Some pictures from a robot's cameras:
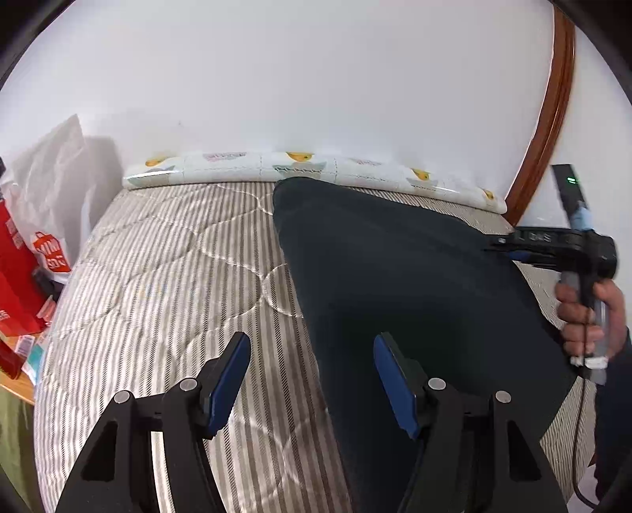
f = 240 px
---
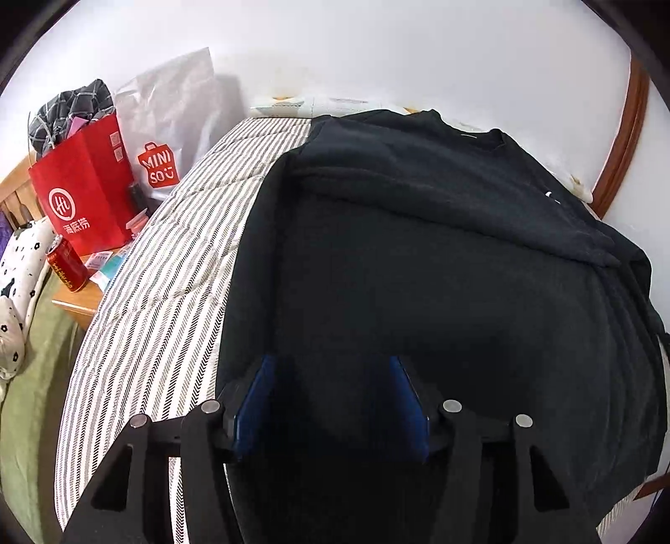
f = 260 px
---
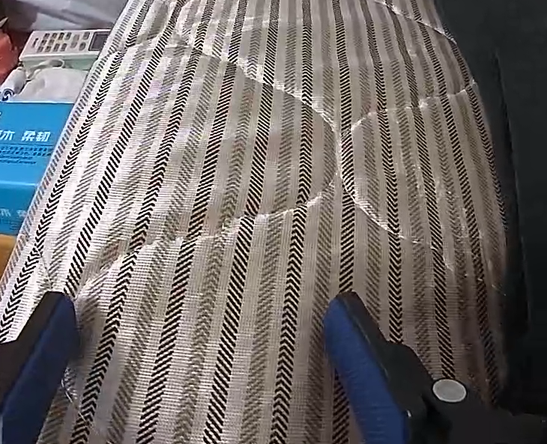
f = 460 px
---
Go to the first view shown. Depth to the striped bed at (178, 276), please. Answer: 22.0 cm
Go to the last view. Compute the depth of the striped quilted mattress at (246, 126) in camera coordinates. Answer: 16.2 cm
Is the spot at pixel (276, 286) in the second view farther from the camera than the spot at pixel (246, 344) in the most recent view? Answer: yes
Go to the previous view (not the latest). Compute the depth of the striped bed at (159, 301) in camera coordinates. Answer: 14.9 cm
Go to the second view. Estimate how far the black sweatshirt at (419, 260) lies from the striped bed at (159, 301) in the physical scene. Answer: 18.5 cm
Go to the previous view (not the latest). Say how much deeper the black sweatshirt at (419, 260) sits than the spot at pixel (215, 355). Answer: 4.5 cm
